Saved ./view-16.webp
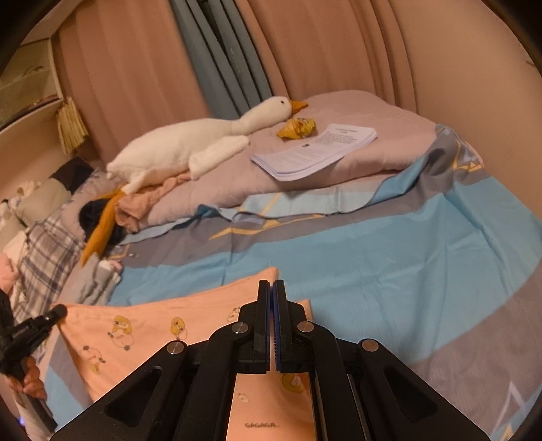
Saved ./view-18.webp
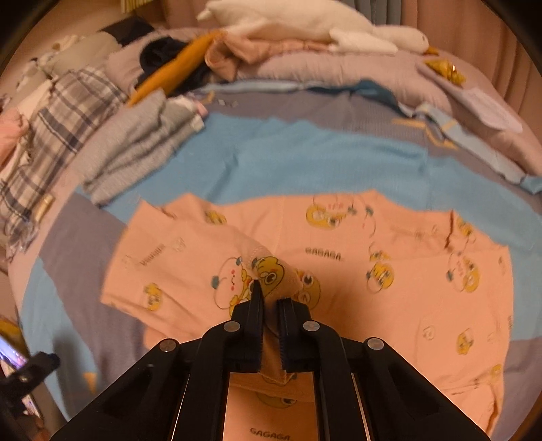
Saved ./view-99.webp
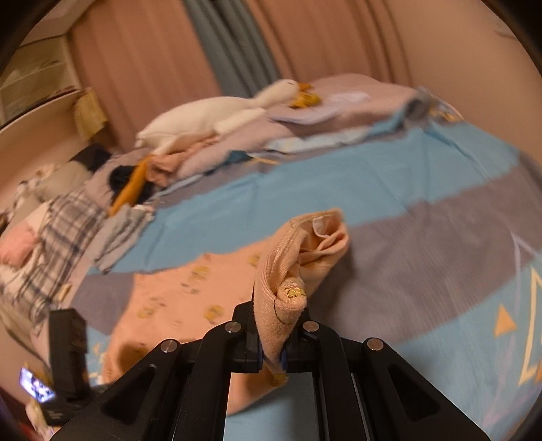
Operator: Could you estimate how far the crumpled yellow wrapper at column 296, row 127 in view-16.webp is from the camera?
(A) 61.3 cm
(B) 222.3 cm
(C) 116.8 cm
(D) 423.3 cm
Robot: (A) 61.3 cm
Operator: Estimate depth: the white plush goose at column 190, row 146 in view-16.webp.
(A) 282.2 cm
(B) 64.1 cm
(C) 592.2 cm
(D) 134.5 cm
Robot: (B) 64.1 cm
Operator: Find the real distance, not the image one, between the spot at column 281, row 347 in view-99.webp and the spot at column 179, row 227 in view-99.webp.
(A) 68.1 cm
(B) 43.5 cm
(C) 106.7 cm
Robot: (B) 43.5 cm
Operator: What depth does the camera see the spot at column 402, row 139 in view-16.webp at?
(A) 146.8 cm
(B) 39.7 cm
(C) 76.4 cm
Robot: (B) 39.7 cm
